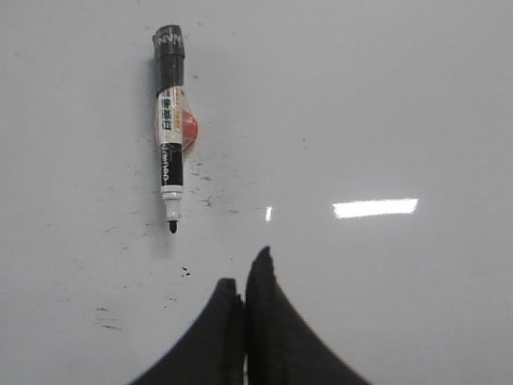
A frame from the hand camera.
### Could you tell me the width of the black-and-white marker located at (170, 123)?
18 millimeters

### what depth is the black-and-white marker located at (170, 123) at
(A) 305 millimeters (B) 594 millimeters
(A)

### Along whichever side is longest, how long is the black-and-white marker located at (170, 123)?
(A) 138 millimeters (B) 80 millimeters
(A)

